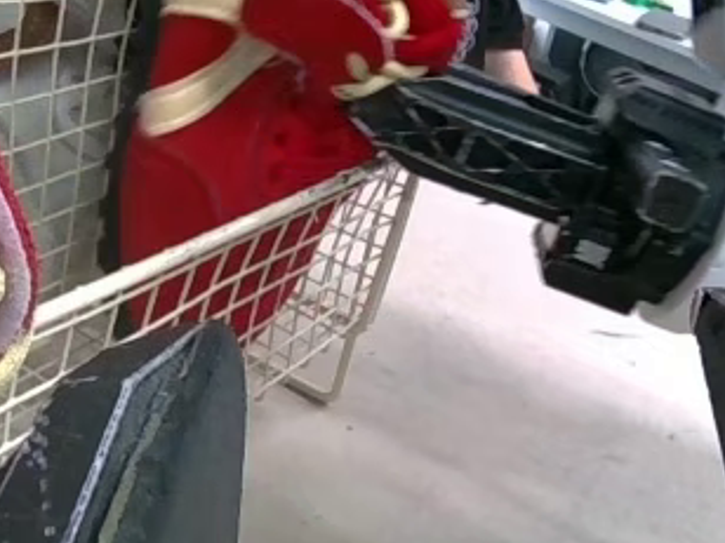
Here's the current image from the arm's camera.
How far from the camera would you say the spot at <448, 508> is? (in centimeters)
It's 30.7 cm away.
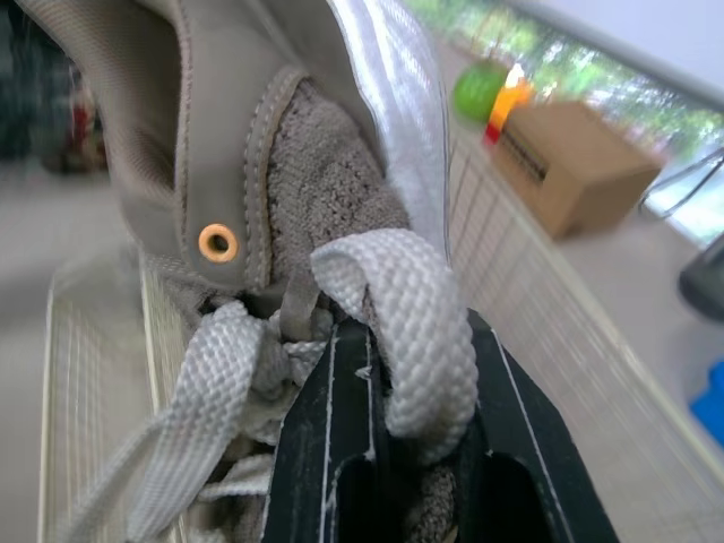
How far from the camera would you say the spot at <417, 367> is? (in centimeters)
It's 6.0 cm away.
